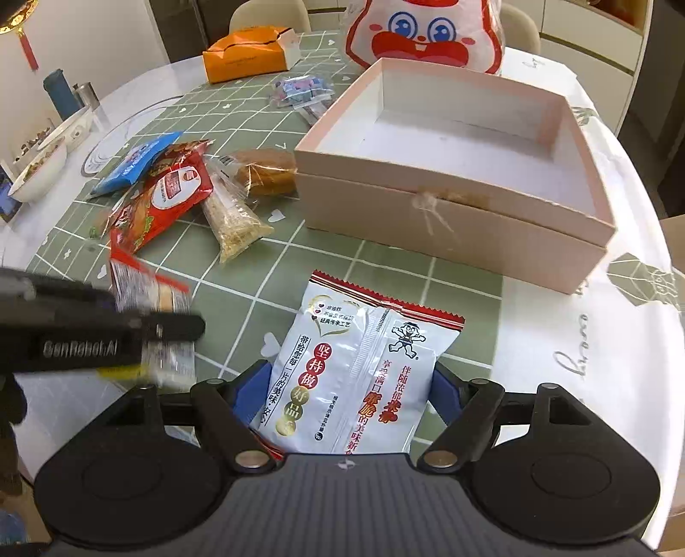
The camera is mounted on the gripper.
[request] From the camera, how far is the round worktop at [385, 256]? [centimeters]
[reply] Looks like 21.4 cm.
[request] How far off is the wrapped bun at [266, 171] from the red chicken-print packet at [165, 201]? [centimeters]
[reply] They're about 10.1 cm apart.
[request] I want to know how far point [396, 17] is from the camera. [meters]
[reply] Point [396, 17] sits about 0.283 m away.
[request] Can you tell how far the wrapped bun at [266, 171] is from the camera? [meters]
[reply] It's roughly 0.232 m from the lens.
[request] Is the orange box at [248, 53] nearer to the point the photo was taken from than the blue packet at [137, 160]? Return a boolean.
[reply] False
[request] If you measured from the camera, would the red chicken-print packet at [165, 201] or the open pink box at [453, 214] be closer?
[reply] The open pink box is nearer the lens.
